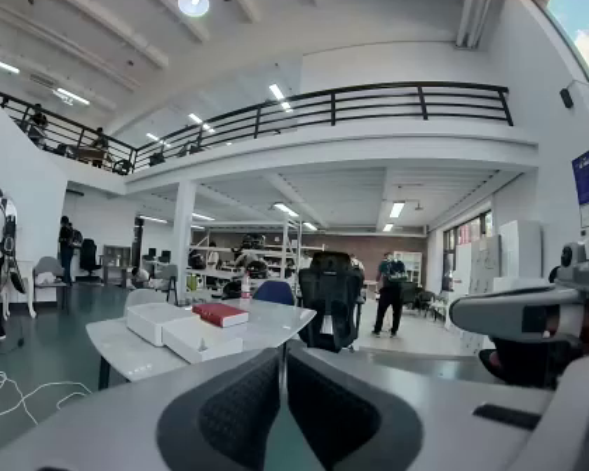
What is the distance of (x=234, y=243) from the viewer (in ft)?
15.601

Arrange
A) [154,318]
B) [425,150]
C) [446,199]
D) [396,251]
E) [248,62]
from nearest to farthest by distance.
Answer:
[154,318]
[425,150]
[248,62]
[446,199]
[396,251]

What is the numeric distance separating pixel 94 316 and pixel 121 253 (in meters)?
3.582

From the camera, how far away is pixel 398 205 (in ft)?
13.489

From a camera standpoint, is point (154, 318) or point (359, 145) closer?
point (154, 318)

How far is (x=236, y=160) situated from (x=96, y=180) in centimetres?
350.5

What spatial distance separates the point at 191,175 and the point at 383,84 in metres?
3.404

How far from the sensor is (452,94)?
2321mm

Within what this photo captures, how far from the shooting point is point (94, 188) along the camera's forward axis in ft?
12.082

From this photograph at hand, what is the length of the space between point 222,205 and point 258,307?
504.6 centimetres

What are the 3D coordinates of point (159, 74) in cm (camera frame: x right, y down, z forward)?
(-379.0, -471.4, 465.8)

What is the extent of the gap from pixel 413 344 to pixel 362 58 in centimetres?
488.6

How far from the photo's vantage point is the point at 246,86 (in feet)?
17.122

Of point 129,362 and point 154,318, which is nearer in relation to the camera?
point 129,362

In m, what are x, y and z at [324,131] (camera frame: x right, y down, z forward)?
(0.401, -1.366, 2.637)

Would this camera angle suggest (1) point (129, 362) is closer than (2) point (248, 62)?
Yes

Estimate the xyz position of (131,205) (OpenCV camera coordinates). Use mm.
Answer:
(-4786, -952, 5264)

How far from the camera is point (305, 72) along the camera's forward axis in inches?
128.08

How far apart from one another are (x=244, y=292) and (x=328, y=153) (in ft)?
6.797

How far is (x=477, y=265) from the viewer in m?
2.840

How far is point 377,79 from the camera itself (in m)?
2.784

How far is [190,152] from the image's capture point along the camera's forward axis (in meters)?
4.065

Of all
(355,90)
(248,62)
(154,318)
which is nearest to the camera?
(154,318)
